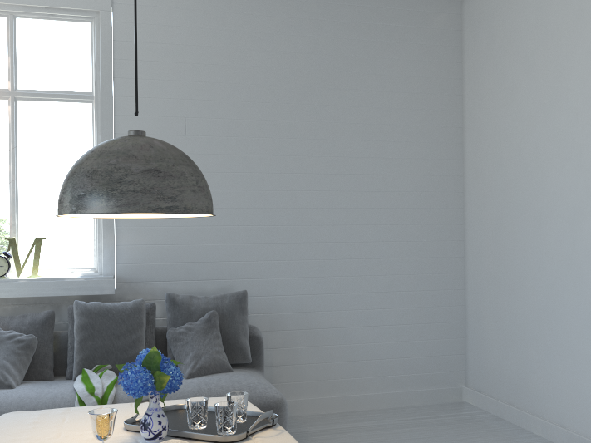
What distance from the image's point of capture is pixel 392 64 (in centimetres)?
654

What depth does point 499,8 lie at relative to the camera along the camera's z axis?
6010 millimetres

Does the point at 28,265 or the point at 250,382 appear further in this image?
the point at 28,265

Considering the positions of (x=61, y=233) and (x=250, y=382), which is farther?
(x=61, y=233)

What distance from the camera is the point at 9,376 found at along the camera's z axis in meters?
4.93

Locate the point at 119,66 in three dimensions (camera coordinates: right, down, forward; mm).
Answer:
(-1398, -1236, 6006)

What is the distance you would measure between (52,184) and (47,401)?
1921 mm

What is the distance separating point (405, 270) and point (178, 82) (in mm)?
2516

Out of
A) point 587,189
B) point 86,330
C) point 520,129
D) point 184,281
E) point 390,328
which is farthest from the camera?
point 390,328

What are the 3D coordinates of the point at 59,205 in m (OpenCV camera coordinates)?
(-0.86, -0.06, 2.77)

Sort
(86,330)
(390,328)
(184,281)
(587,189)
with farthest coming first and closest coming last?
(390,328)
(184,281)
(86,330)
(587,189)

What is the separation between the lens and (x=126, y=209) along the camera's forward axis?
262 cm

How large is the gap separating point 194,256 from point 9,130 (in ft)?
5.59

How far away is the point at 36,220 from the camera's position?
19.4 feet

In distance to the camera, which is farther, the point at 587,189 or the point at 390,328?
the point at 390,328

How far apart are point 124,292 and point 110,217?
9.63ft

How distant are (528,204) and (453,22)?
2039 mm

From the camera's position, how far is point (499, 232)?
600cm

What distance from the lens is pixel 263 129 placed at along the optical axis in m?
6.26

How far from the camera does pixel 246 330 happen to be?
18.6ft

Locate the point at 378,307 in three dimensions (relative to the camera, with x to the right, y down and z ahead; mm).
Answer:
(732, 754, 6446)

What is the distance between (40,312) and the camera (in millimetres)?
5821

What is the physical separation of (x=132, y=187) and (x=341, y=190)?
389 cm
